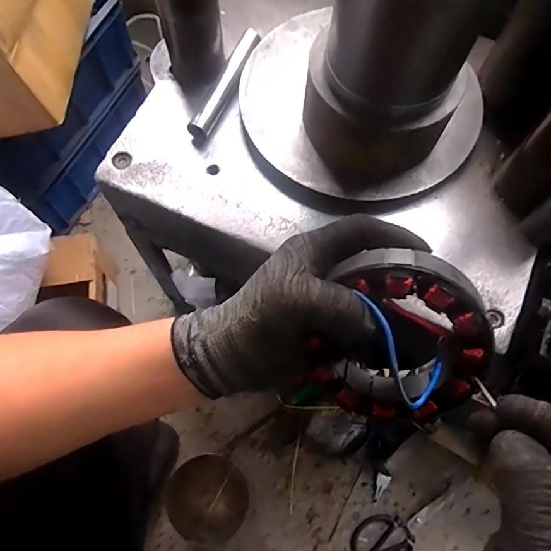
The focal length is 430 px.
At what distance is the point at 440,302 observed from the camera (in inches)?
9.85

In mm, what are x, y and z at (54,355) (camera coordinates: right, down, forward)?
(-153, 56, 290)

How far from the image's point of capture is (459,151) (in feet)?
1.513

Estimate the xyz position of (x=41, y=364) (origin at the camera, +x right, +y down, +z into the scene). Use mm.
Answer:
(-160, 61, 285)

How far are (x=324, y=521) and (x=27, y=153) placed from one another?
0.827 meters

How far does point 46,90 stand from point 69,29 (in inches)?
5.20

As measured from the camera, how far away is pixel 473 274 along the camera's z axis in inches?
17.16

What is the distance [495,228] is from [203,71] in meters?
0.373

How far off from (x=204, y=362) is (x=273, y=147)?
0.276 m

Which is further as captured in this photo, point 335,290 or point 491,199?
point 491,199

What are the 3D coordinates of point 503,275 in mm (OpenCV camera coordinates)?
(229, 1, 436)

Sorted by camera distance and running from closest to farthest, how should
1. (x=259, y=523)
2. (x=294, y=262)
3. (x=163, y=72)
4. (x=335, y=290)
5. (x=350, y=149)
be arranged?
(x=335, y=290)
(x=294, y=262)
(x=350, y=149)
(x=163, y=72)
(x=259, y=523)

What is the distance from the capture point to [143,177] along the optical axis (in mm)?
468

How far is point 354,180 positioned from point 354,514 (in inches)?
23.82

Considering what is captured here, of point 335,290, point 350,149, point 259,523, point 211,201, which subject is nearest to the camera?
point 335,290

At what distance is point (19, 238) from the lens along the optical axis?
0.658 meters

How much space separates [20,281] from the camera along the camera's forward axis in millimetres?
631

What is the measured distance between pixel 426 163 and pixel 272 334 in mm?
300

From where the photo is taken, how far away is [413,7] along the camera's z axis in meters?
0.305

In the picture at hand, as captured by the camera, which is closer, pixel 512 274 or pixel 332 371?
pixel 332 371

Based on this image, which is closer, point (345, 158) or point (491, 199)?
point (345, 158)

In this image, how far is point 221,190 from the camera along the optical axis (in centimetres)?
46.4

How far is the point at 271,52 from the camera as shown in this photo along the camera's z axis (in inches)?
19.86
